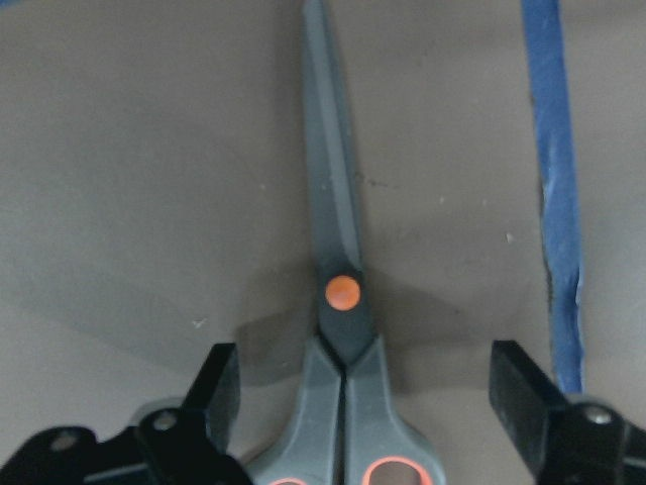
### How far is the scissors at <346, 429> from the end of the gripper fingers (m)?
0.026

